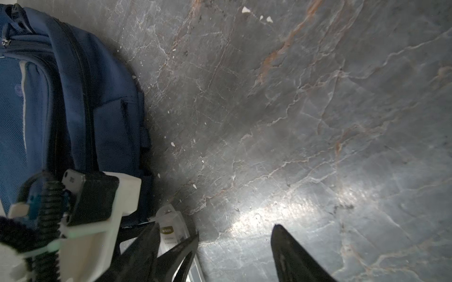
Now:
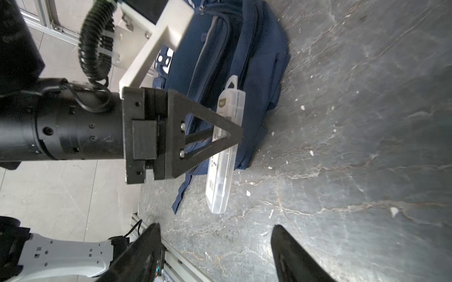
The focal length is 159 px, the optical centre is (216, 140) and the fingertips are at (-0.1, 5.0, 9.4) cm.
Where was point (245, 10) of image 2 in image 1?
[57, 55]
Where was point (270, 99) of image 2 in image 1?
[137, 146]
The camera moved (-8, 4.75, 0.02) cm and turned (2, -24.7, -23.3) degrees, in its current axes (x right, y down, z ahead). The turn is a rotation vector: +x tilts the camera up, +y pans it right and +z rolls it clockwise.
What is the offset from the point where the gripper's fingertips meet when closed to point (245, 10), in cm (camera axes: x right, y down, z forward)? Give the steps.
Match in image 1: (57, 55)
Lens distortion: small
With the camera's turn undone = (57, 55) rotated by (-2, 24.7, 23.3) degrees = (189, 48)
Shift in x = 189 - 245 = -56 px
Pixels from centre = 189 - 216 = -27 px
Depth = (focal length × move right - pixels from centre × move ahead) / shift = (159 × (-8) - (-27) × 0.02) / (-56) = (-1272 - (-0.54)) / (-56) = -1271.46 / (-56) = 22.7 cm
Right of the camera ≈ 4.1 cm
Down from the camera ≈ -17.6 cm
From the fingertips = (right, down, depth) - fingertips = (4.1, -17.6, 22.7) - (-0.1, 5.0, 9.4) = (4.2, -22.6, 13.3) cm
Between the fingers? no
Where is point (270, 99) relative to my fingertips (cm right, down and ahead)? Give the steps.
Match in image 1: (137, 146)
Lens distortion: small
With the camera's turn undone = (137, 146) rotated by (-2, 24.7, 23.3) degrees = (212, 135)
Shift in x = 212 - 270 = -58 px
Pixels from centre = 212 - 216 = -4 px
Depth = (focal length × move right - pixels from centre × move ahead) / shift = (159 × (-8) - (-4) × 0.02) / (-58) = (-1272 - (-0.08)) / (-58) = -1271.92 / (-58) = 21.9 cm
Right of the camera ≈ 7.4 cm
Down from the camera ≈ -5.5 cm
From the fingertips = (right, down, depth) - fingertips = (7.4, -5.5, 21.9) - (-0.1, 5.0, 9.4) = (7.5, -10.5, 12.5) cm
Between the fingers? no
